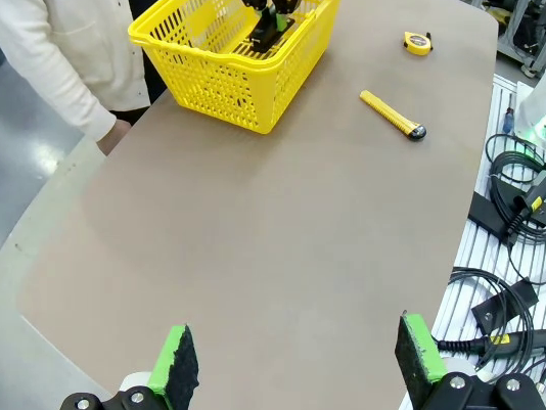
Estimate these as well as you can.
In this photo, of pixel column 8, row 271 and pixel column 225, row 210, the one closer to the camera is pixel column 225, row 210.
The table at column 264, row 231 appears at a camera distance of 53.6 centimetres.
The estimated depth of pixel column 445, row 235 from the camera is 52.1 centimetres.
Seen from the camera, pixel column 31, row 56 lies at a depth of 51.0 centimetres.
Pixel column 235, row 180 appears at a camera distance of 58.0 centimetres.
